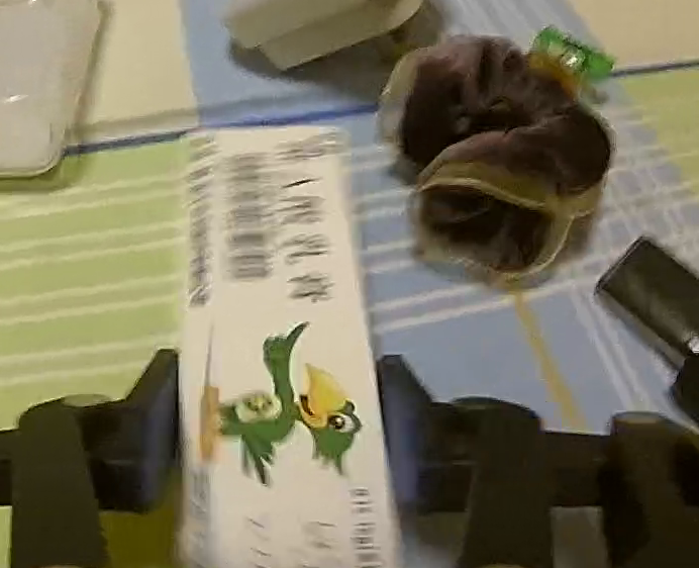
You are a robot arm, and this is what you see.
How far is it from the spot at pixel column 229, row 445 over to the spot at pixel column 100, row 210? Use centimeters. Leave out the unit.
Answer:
9.2
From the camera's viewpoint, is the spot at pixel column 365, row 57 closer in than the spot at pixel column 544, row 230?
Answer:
no
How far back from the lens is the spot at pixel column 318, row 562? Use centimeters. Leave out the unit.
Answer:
12.2
